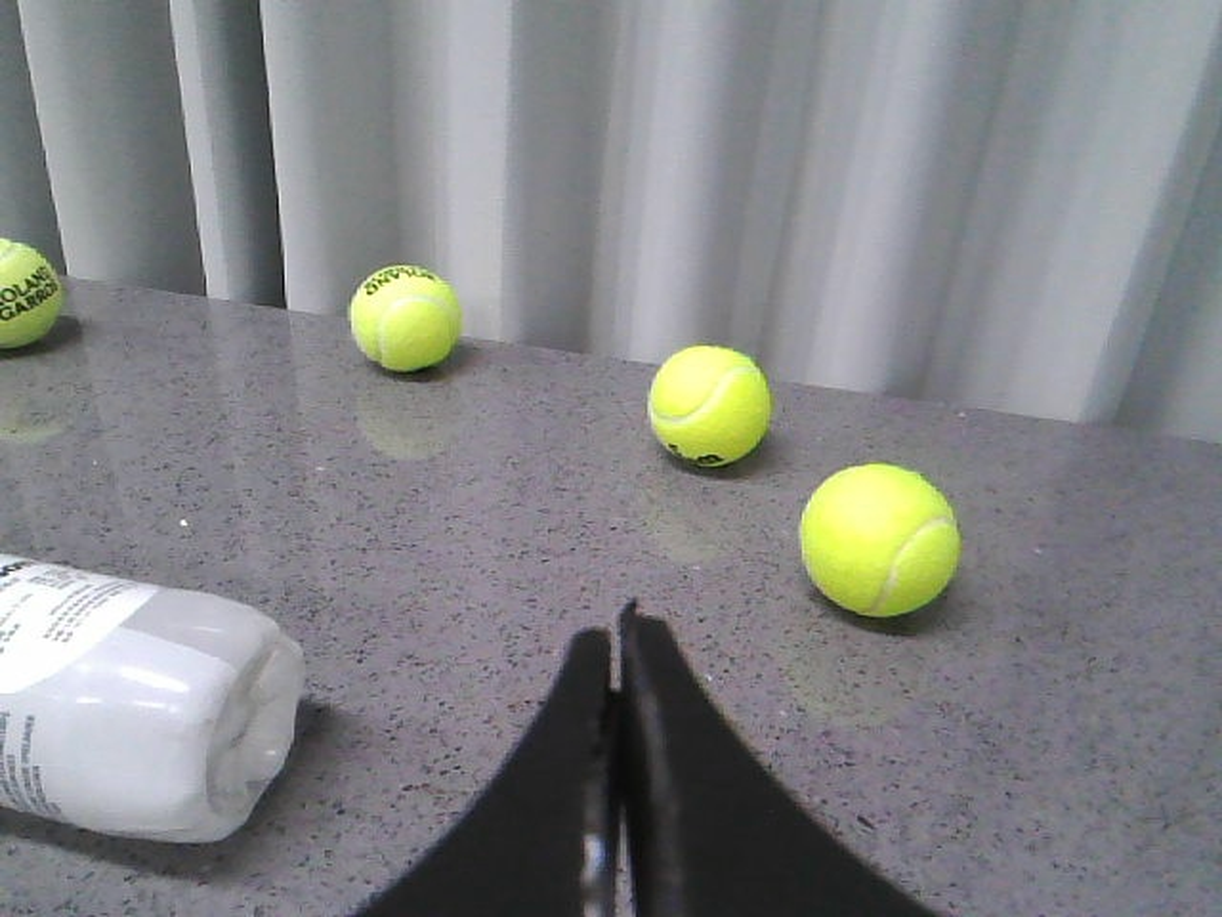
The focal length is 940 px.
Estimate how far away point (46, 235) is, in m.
0.74
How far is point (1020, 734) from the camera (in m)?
0.37
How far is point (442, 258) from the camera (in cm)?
67.0
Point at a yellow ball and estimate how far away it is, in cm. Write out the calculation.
Pixel: (881, 533)
Edge pixels: (800, 540), (959, 540)
Size in pixels = 959 − 800 = 159 px
Physical size ≈ 6.5 cm
Depth = focal length × physical size / size in pixels = 940 × 6.5 / 159 = 38.4 cm
